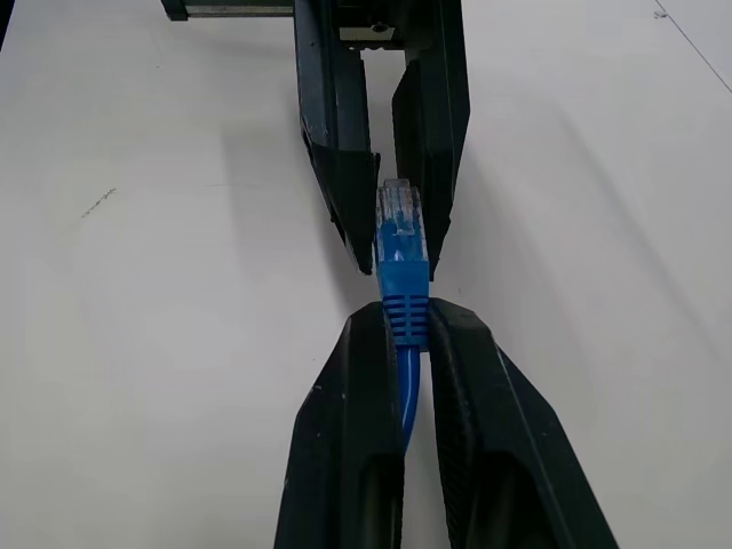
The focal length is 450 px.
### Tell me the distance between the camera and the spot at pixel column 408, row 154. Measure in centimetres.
Somewhere near 12.6 centimeters.

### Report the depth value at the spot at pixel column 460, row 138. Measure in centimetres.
Depth: 11.3 centimeters.

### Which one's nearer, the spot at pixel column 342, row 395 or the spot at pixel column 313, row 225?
Should be the spot at pixel column 342, row 395.

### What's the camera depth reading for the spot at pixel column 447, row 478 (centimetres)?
Around 7.3 centimeters.

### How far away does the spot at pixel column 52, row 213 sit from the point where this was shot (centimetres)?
Around 16.2 centimeters.

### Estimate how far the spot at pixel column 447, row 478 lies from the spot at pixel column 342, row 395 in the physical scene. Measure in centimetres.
I get 2.3 centimeters.

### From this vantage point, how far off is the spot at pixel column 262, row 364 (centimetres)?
14.7 centimeters, roughly.

